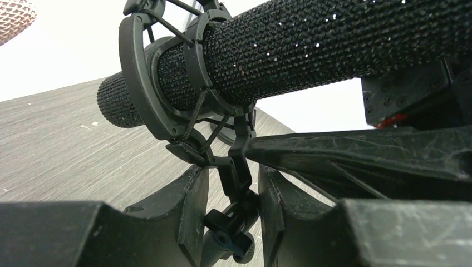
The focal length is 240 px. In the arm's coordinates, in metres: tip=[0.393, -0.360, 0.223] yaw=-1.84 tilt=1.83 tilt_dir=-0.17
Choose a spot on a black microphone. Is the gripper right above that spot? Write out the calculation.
Black microphone: at (299, 44)
Going straight down, the gripper lands at: (231, 163)
Error right in the picture: about -0.001 m
Error up in the picture: about -0.011 m (measured parallel to the ground, though from here the point appears above the landing spot)
Picture right, in the arm's axes = (cos(yaw), sin(yaw)) = (cos(-1.84), sin(-1.84)) = (-0.266, -0.964)
Picture up, in the arm's axes = (-sin(yaw), cos(yaw)) = (0.964, -0.266)
Move = error right * picture right + error up * picture up = -0.001 * (-0.266, -0.964) + (-0.011) * (0.964, -0.266) = (-0.010, 0.004) m
Target = tip + move = (0.393, -0.360) + (-0.010, 0.004) = (0.383, -0.356) m
Distance to move = sqrt((-0.010)^2 + 0.004^2) = 0.011 m
Lined up (within 0.02 m)? 0.011 < 0.02, so yes
